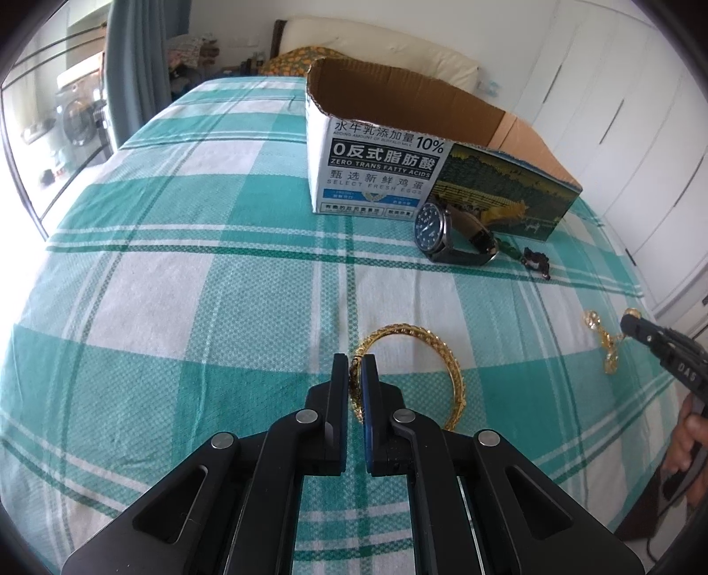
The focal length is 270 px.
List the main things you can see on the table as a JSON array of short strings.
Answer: ["checked tablecloth", "open cardboard box", "wristwatch", "gold-coloured bangle", "small gold-coloured piece"]
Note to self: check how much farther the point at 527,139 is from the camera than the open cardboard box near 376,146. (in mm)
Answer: The point at 527,139 sits 117 mm further back.
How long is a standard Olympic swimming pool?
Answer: A standard Olympic swimming pool is 50 metres long.
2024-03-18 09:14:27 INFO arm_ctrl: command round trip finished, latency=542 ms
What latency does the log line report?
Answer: 542 ms
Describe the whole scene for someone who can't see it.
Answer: A table covered with a teal and white checked cloth holds an open cardboard box, a dark wristwatch, a gold-coloured bangle and a small gold-coloured piece on the right. Two dark gripper fingers reach in from the bottom, and a hand holding another dark tool shows at the right edge. Behind the table are white cabinet doors, a blue-grey curtain and a cream padded piece of furniture.
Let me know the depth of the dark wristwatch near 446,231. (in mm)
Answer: It's roughly 174 mm from the lens.
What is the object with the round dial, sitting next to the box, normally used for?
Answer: It is normally worn on the wrist to tell the time.
